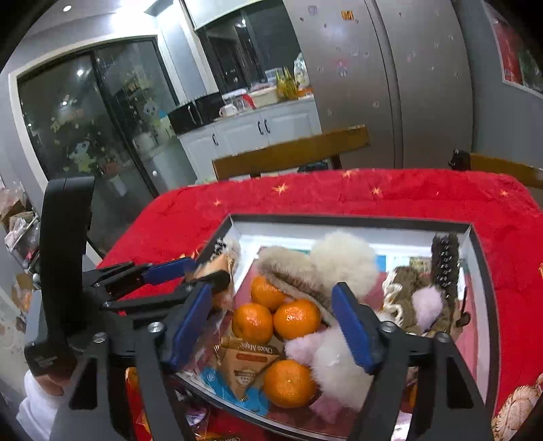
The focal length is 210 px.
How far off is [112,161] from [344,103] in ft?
5.547

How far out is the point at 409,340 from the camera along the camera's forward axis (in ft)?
0.212

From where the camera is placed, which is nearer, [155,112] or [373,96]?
[373,96]

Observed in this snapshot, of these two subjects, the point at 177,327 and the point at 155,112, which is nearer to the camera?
the point at 177,327

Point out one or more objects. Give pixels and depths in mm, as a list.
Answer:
- matt brown paper snack wedge [248,363]: 134 mm

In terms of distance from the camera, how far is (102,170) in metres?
1.181

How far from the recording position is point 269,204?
0.355m

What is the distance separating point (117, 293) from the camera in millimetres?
139

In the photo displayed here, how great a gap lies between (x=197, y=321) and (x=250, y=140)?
1685 millimetres

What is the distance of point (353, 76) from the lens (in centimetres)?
73.6

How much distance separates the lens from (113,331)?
0.076 meters

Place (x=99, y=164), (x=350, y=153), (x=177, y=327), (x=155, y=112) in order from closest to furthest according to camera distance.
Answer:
(x=177, y=327)
(x=350, y=153)
(x=99, y=164)
(x=155, y=112)

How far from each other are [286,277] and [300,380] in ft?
0.258

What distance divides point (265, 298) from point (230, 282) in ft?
0.118

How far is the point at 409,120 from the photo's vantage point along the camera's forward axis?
76.9 cm

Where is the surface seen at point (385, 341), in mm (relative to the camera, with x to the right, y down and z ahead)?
(43, 42, 62)

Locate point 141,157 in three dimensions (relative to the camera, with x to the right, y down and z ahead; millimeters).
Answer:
(-1157, -655, 1534)

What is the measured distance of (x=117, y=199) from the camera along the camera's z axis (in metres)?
1.353
